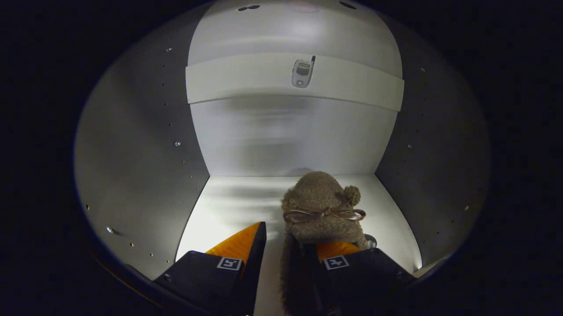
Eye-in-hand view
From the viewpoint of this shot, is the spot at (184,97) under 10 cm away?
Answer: no
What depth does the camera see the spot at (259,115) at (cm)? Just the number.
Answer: 18.9
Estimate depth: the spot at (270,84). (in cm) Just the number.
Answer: 16.1
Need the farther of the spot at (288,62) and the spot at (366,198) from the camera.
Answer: spot at (366,198)
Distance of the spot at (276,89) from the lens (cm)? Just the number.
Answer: 16.5
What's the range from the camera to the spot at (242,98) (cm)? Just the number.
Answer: 17.0
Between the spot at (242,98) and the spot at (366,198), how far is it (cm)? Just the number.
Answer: 26.3
